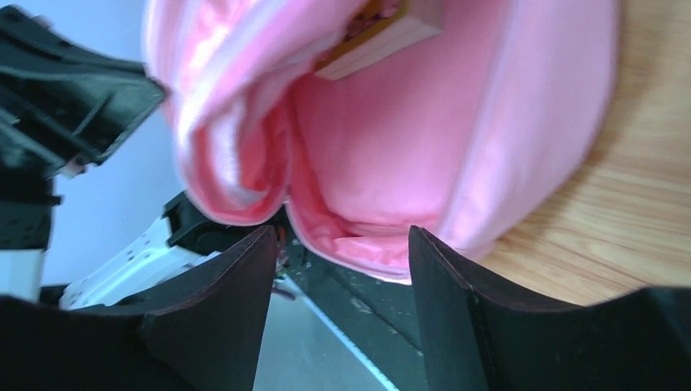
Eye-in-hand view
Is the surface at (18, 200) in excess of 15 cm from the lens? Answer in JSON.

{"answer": true}

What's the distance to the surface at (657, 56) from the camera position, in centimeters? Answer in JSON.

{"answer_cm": 16.8}

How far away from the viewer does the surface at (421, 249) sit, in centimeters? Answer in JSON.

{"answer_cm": 12.1}

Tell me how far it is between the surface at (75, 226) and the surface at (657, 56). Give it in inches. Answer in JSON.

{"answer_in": 32.4}

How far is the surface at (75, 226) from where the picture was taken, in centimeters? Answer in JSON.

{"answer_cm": 65.0}

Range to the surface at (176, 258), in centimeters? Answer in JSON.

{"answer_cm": 43.8}

